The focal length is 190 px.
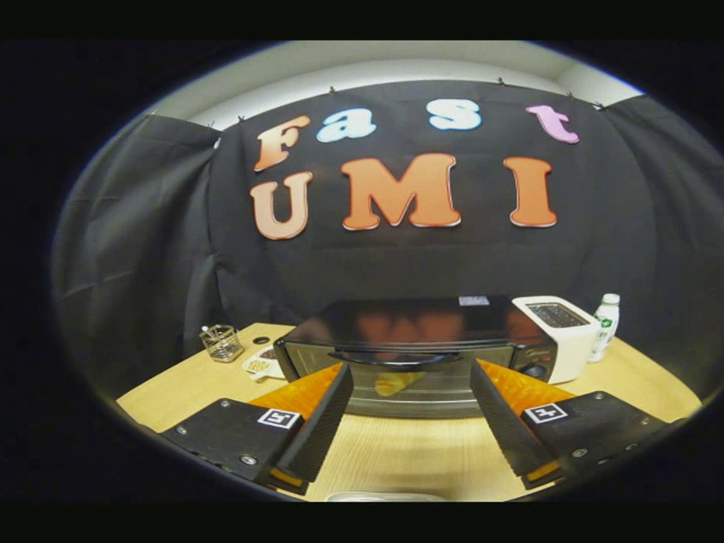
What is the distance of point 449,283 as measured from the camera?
0.744 metres

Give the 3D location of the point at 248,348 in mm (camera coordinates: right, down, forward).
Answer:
(-434, 275, 582)

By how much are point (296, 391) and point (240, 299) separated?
108.4cm

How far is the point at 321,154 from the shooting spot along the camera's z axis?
77.5 centimetres

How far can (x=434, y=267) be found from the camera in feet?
2.466

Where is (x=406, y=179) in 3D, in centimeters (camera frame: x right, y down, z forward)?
(18.2, -38.7, 70.8)

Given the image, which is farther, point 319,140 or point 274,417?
point 319,140

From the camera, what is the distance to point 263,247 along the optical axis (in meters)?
0.954

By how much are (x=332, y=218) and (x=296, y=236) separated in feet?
0.683

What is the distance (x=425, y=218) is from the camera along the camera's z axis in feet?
2.372

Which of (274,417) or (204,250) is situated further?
(204,250)

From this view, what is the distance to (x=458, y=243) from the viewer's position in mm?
702

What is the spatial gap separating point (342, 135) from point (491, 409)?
3.335ft

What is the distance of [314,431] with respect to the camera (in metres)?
0.061

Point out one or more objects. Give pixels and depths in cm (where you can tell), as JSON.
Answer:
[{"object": "small patterned plate", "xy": [264, 363], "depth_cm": 48.6}, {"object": "small white bottle", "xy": [608, 323]}, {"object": "white slot toaster", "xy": [560, 332]}, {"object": "control knobs", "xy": [535, 369]}, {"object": "wooden table", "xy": [402, 453]}, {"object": "dark curved handle", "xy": [395, 358]}]

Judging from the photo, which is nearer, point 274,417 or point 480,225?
point 274,417

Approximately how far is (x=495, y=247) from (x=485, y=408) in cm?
77.7

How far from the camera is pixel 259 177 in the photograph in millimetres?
867
